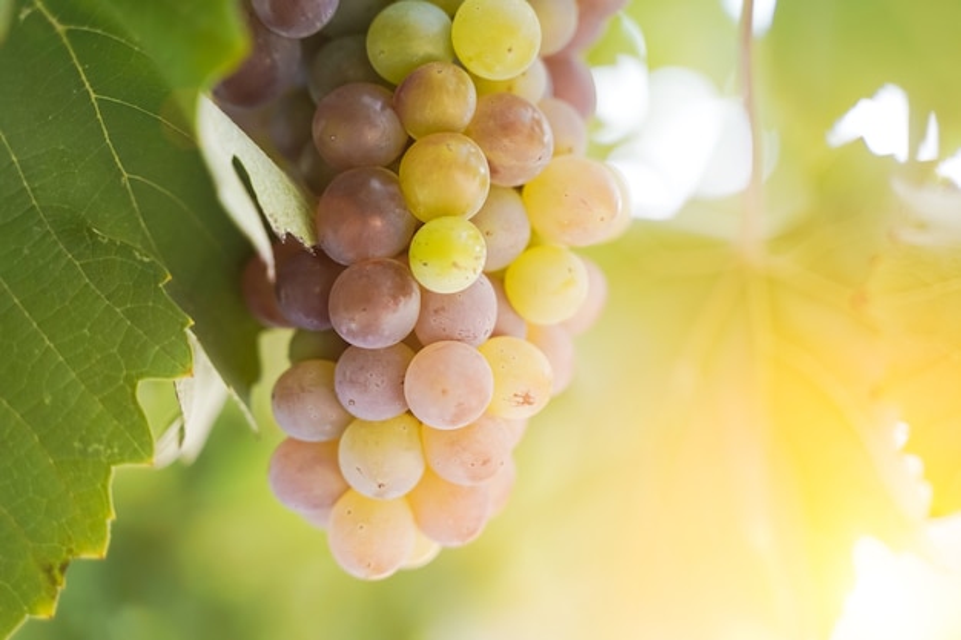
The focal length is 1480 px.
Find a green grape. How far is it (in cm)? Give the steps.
Position in the image: (444, 177)
Opposite edges: (401, 183), (488, 171)
Size in the image = sqrt((488 - 401)^2 + (183 - 171)^2) = 88 px
Actual size ≈ 1.5 cm
Depth = focal length * actual size / size in the image = 1480 * 1.5 / 88 = 25.2 cm
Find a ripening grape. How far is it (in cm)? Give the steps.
Position in the image: (574, 201)
Opposite edges: (522, 194), (625, 211)
Size in the image = sqrt((625 - 522)^2 + (211 - 194)^2) = 104 px
Actual size ≈ 1.9 cm
Depth = focal length * actual size / size in the image = 1480 * 1.9 / 104 = 27.0 cm
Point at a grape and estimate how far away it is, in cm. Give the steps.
Position in the image: (364, 215)
Opposite edges: (320, 244), (399, 192)
Size in the image = sqrt((399 - 320)^2 + (244 - 192)^2) = 95 px
Actual size ≈ 1.6 cm
Depth = focal length * actual size / size in the image = 1480 * 1.6 / 95 = 24.9 cm
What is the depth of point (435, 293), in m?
0.250
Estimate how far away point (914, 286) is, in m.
0.306
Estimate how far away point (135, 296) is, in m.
0.252
